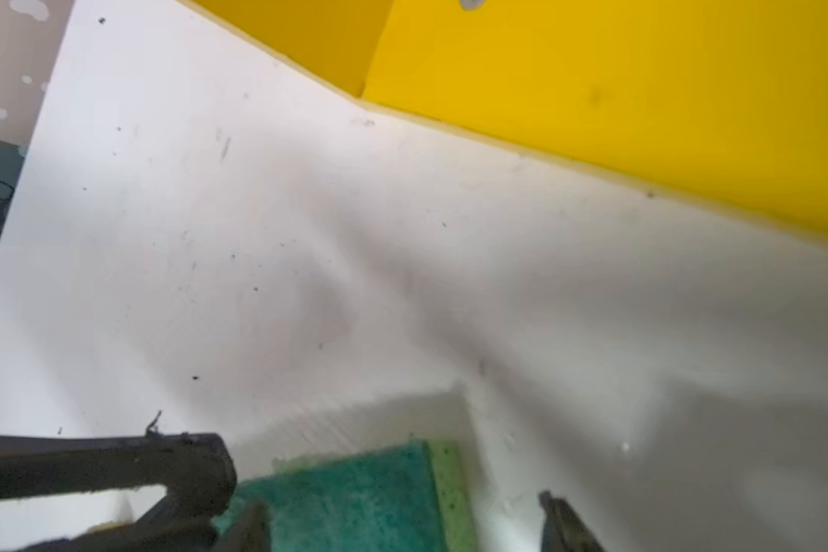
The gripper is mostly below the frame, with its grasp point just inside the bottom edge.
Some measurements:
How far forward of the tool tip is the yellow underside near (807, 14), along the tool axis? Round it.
0.04 meters

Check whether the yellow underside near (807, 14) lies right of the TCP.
Yes

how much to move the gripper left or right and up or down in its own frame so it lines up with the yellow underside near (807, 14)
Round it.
Right by 0.08 meters / up by 0.08 meters

